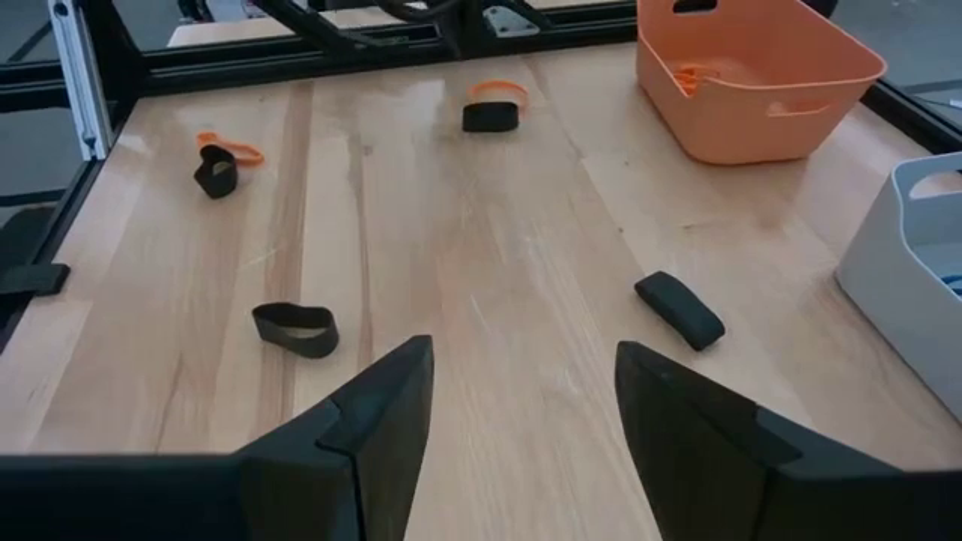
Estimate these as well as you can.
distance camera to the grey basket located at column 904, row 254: 11 inches
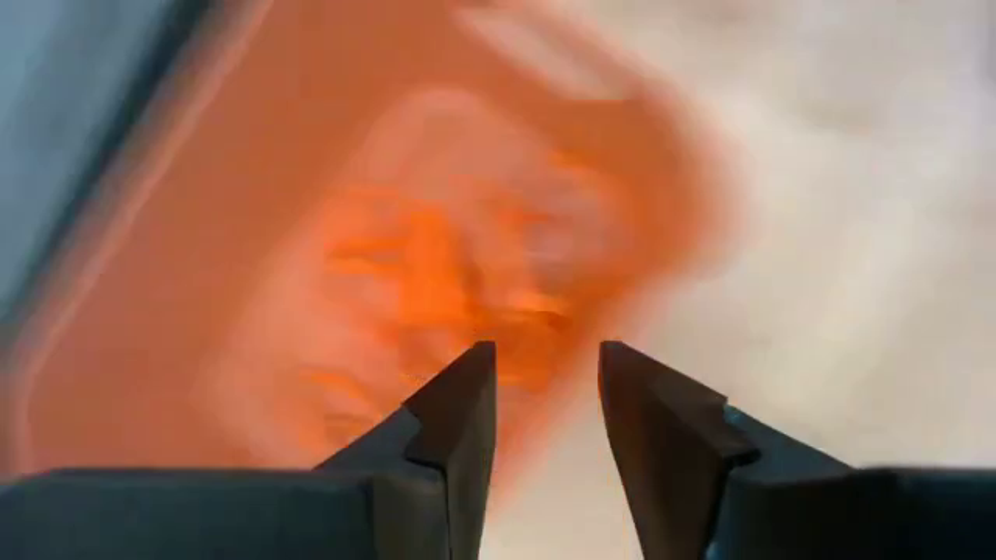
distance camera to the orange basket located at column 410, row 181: 8 inches
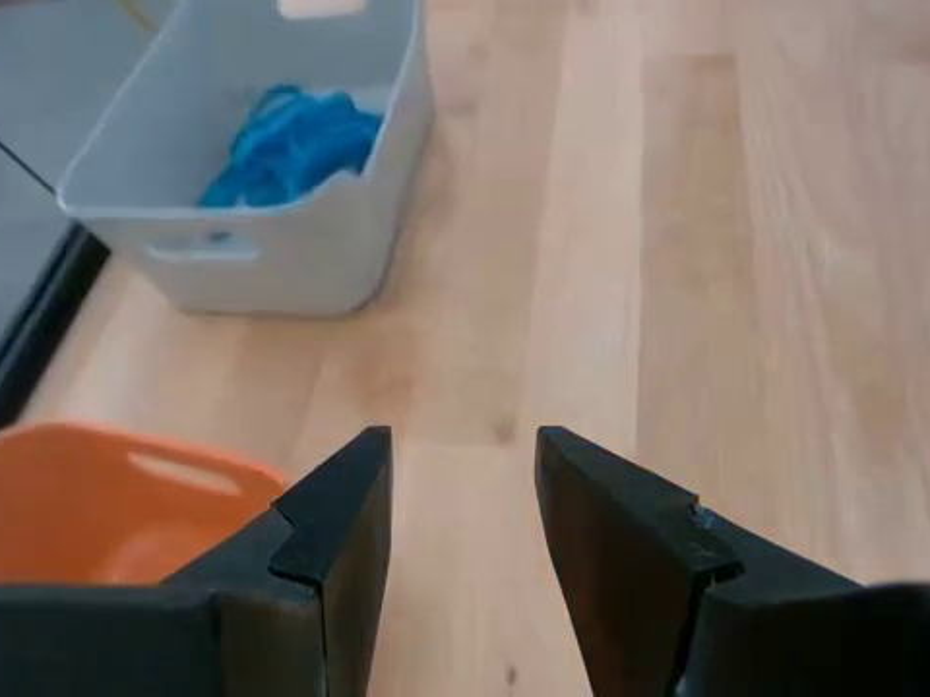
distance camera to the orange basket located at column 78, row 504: 9 inches
